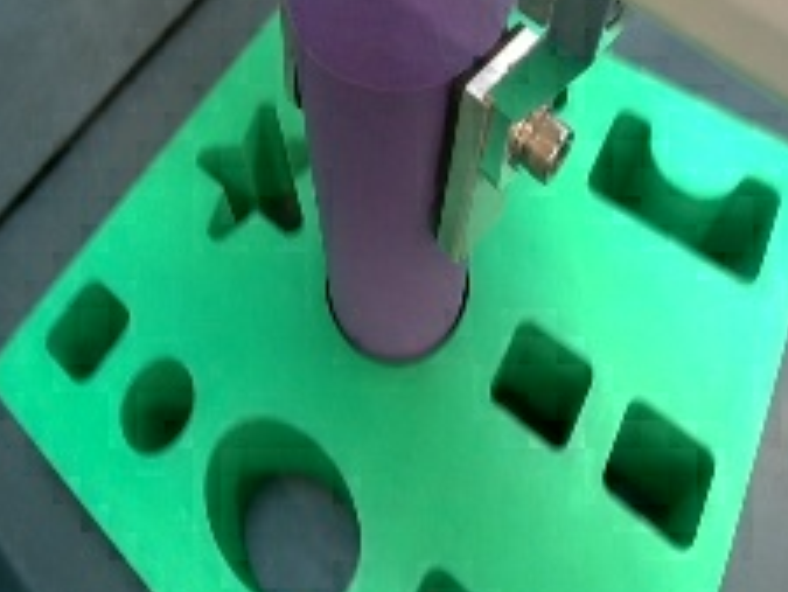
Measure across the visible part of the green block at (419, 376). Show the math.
Physical size ~ 26.2 cm
Edges: (15, 339), (764, 409)
Size in the image = sqrt((764 - 15)**2 + (409 - 339)**2) = 752 px
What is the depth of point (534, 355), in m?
0.200
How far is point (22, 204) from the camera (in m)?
0.302
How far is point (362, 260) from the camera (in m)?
0.147
